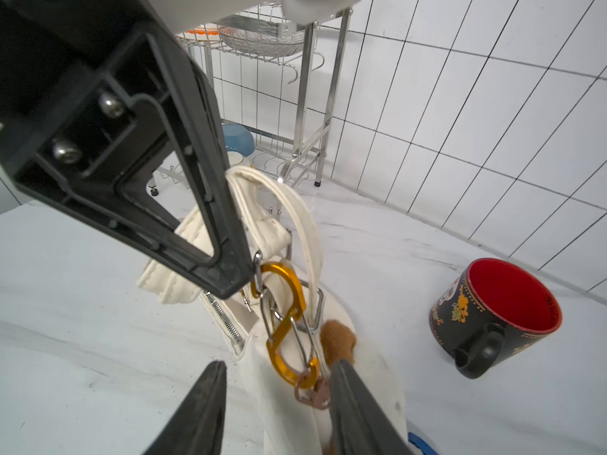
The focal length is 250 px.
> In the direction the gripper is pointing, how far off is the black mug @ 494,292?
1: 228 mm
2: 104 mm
1: 228 mm
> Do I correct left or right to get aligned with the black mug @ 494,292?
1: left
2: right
2: right
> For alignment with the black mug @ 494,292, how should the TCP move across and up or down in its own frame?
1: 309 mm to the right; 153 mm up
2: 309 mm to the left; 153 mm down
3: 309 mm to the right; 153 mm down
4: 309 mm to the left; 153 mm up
3: 309 mm to the right; 153 mm down
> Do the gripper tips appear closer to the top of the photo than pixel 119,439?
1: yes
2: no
1: yes
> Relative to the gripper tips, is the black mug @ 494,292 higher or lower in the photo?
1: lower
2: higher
2: higher
